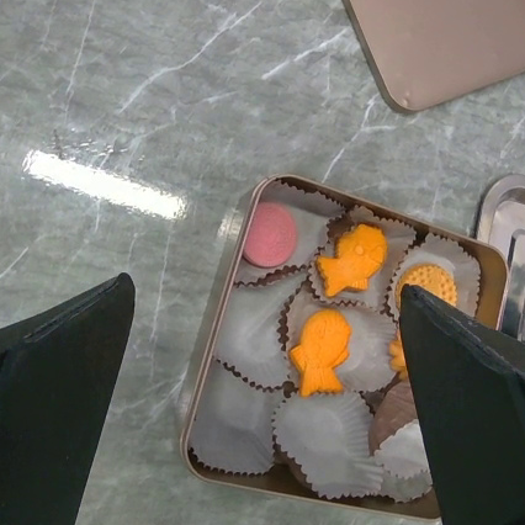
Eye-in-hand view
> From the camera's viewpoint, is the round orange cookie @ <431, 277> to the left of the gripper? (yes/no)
no
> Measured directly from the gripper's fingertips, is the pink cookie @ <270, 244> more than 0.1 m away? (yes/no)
yes
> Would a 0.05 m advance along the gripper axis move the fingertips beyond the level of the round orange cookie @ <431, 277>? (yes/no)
no
